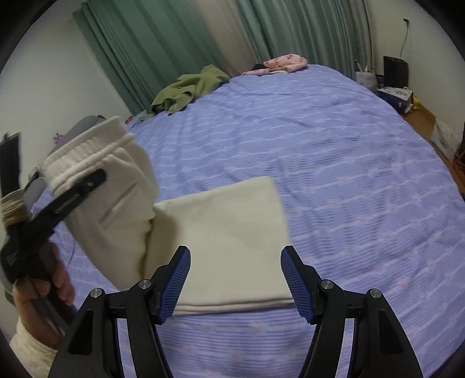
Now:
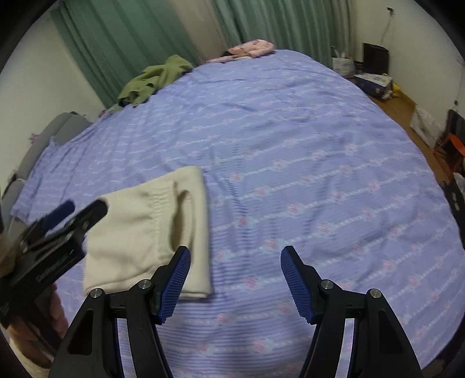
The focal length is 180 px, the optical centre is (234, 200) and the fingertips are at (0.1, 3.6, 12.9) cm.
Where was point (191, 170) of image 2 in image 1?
[265, 180]
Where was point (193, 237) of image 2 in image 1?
[276, 245]
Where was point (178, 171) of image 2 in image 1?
[250, 181]
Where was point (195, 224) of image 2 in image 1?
[277, 233]
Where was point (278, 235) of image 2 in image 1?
[352, 241]
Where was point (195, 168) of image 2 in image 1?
[269, 179]
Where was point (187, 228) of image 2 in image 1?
[269, 237]
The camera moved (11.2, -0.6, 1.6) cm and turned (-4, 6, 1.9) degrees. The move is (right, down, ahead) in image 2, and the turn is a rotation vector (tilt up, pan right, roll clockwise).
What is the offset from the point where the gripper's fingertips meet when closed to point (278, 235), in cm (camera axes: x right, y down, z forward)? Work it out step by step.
Match in image 1: (352, 241)
Lens distortion: too large to triangulate
Estimated depth ≈ 26.4 cm
Right of the camera ≈ 6.6 cm
Down from the camera ≈ 5.3 cm
Offset = (right, down, depth) − fingertips = (6.6, 5.3, 26.4) − (0.1, 3.6, 12.9) = (6.5, 1.7, 13.5) cm
Is that point where the fingertips would close? no
